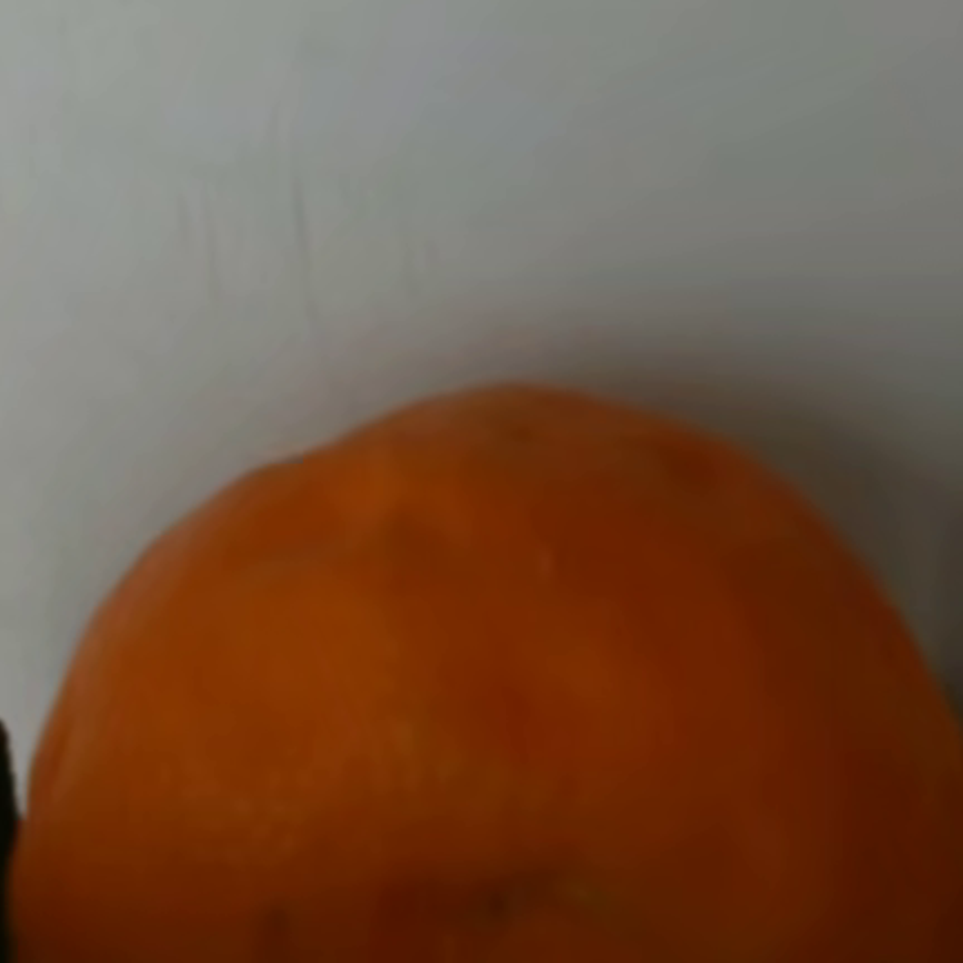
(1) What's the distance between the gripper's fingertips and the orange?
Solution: About 3.1 centimeters from the orange.
